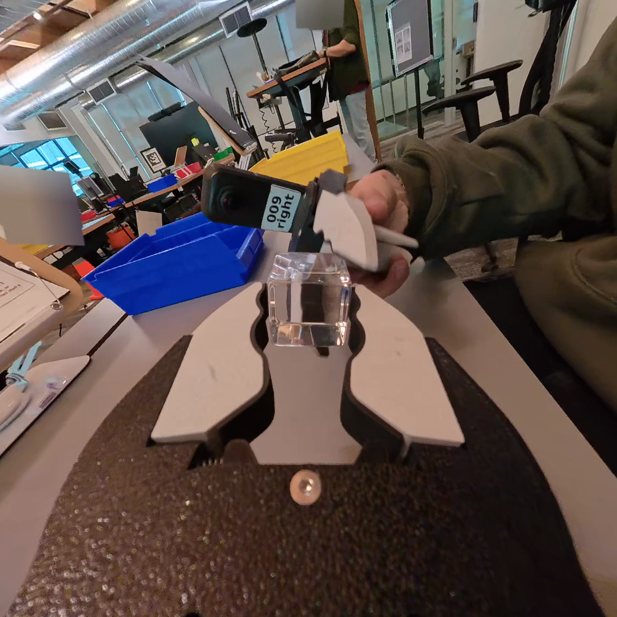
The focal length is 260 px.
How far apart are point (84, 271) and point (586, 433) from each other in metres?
3.914

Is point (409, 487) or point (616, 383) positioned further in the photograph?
point (616, 383)

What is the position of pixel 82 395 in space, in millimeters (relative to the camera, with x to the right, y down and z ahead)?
(-316, 122, 364)

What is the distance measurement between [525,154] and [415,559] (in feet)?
1.157

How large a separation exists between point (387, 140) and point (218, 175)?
5294 millimetres

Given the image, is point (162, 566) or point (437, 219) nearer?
point (162, 566)

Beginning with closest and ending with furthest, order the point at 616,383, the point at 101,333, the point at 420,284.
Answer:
the point at 616,383 < the point at 420,284 < the point at 101,333

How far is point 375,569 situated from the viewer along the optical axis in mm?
40

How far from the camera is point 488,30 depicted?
276.6 cm

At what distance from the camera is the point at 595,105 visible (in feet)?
0.779

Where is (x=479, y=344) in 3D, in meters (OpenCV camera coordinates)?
(0.148, 0.031, 0.225)

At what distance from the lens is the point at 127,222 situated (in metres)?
4.874

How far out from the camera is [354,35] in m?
2.394

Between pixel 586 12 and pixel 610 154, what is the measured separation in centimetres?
383.7

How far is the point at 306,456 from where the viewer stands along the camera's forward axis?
0.201 m

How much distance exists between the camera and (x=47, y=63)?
13.911 feet

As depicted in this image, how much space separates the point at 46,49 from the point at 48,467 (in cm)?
694.2

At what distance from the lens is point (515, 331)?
9.35 inches

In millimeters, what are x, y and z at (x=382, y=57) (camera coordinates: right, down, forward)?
(1397, -4712, 4876)

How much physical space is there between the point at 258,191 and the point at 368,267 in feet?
0.485

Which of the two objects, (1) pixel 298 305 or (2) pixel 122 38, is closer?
(1) pixel 298 305

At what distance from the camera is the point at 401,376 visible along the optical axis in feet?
0.251

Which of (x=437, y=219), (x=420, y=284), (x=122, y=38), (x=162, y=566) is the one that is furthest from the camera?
(x=122, y=38)
